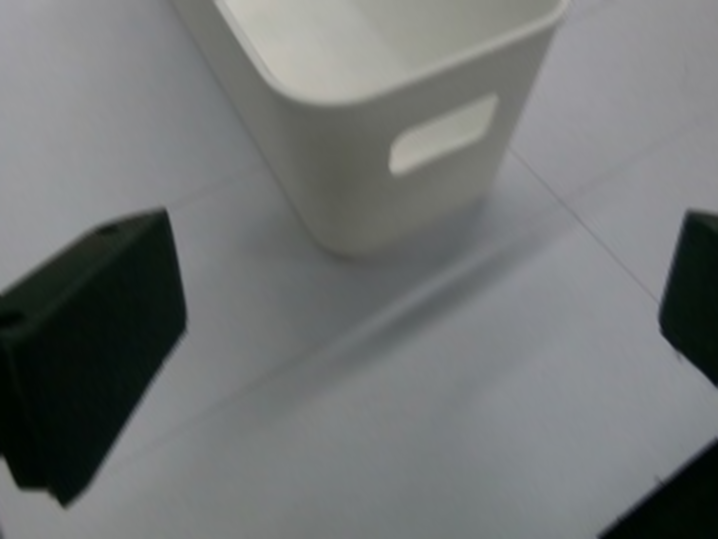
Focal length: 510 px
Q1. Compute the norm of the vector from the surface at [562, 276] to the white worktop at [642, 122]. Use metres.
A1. Best guess: 0.100 metres.

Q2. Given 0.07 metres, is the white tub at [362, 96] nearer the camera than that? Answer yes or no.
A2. no

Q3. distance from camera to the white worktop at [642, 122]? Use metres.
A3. Somewhere near 0.241 metres.

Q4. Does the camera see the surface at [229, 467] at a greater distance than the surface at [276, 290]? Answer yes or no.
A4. no

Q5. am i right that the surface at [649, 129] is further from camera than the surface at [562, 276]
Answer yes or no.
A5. yes

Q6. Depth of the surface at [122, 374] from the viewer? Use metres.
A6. Estimated at 0.077 metres.

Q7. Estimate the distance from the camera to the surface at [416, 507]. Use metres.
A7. The depth is 0.169 metres.

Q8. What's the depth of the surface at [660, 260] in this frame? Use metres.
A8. About 0.207 metres.

